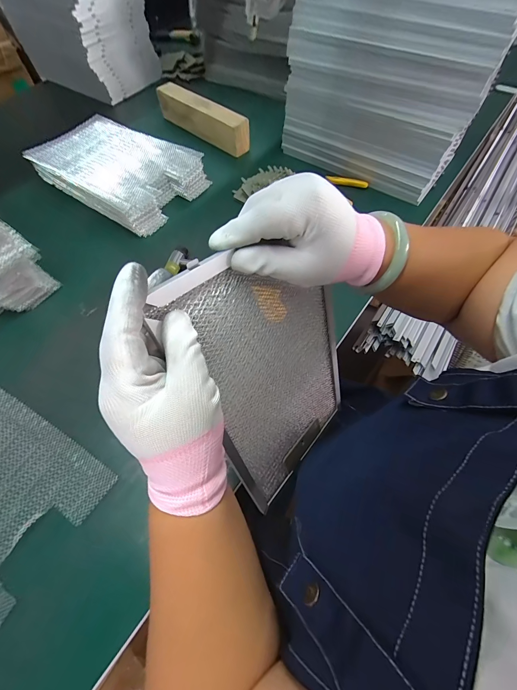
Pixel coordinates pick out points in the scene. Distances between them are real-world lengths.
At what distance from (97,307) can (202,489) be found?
41.4 centimetres

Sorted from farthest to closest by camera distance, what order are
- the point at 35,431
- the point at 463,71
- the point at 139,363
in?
the point at 463,71 → the point at 35,431 → the point at 139,363

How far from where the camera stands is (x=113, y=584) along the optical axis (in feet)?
0.992

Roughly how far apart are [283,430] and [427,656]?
0.252 meters

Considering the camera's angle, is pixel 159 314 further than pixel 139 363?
Yes

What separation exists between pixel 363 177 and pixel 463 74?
195 mm

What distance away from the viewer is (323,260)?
0.687ft

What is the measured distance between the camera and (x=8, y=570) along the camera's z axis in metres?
0.306

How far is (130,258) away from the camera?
54.6 cm

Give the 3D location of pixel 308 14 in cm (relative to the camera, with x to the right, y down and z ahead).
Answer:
(8.6, -57.0, 48.9)

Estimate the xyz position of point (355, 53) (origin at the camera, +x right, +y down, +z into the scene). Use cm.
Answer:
(15.7, -47.3, 46.1)

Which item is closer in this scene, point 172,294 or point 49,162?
point 172,294

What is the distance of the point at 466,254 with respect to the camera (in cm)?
27.3

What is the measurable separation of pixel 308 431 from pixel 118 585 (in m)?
0.283

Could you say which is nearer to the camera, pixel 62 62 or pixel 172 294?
pixel 172 294

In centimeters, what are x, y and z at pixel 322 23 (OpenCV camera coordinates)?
(10.8, -54.2, 47.9)

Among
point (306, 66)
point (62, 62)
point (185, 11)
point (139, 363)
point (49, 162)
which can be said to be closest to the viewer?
point (139, 363)

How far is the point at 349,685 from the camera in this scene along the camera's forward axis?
0.136 meters

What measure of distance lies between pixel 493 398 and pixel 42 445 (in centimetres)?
47.5

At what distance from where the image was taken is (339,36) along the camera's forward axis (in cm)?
46.7

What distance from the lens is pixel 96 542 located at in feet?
1.056

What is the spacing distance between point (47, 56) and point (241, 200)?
2.617ft

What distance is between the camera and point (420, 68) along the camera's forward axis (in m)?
0.434
